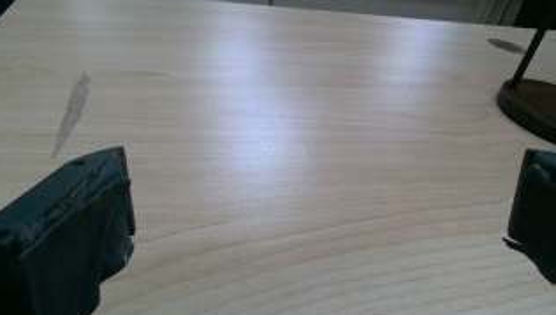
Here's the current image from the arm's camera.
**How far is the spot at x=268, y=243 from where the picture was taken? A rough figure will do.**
17 cm

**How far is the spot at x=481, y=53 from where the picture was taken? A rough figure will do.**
44 cm

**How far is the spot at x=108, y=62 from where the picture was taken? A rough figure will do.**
28 cm

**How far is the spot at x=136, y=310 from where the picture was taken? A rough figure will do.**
13 cm

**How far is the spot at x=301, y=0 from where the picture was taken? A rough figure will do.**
155 cm

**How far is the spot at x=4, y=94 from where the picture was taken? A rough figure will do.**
23 cm

